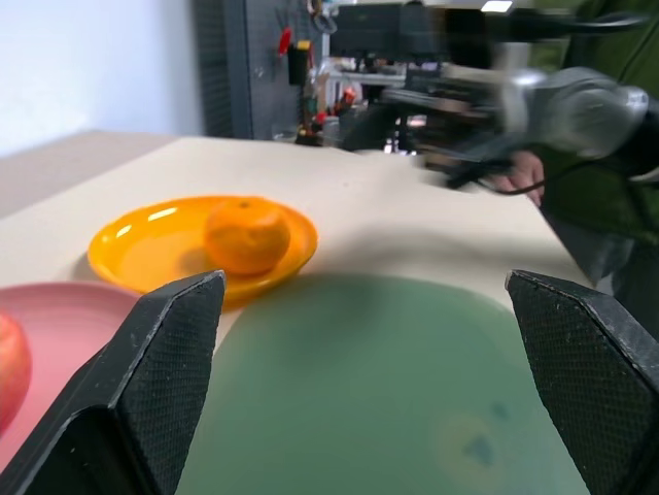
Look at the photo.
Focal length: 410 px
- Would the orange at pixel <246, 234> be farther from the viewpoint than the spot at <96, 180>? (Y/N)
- N
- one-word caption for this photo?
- Tabletop
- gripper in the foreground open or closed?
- It's open, with a wide gap between the two fingers.
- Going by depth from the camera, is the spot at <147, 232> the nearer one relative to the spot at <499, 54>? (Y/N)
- N
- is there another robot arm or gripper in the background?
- Yes, at the upper right.
